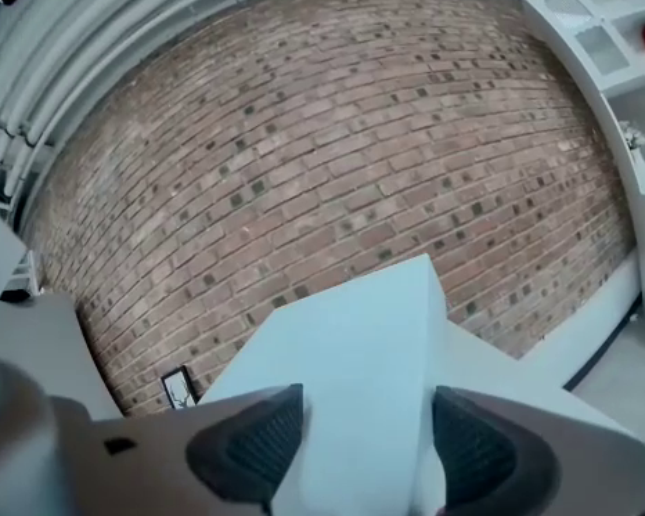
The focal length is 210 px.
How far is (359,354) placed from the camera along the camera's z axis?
10.6cm

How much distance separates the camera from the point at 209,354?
26.80 inches

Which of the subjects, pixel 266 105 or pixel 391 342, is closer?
pixel 391 342

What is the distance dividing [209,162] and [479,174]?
0.95 meters

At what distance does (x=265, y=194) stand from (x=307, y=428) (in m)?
0.68

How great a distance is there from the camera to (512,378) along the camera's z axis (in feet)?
0.61

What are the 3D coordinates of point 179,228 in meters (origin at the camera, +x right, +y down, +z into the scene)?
(-0.512, -0.112, 0.711)

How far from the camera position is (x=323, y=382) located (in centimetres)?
10.3

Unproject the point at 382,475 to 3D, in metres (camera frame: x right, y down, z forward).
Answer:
(0.018, 0.079, 0.051)

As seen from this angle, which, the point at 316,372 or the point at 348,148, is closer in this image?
the point at 316,372

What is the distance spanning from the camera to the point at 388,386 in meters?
0.08

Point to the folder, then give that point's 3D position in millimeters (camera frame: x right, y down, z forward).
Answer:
[352,363], at (15, 57, 104)

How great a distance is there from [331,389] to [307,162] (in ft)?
2.24

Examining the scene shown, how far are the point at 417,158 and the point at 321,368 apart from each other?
0.72 meters

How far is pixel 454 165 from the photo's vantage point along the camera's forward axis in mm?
613

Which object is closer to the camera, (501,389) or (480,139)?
(501,389)

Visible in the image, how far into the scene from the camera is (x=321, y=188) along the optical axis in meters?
0.66

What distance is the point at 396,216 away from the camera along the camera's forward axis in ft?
2.06
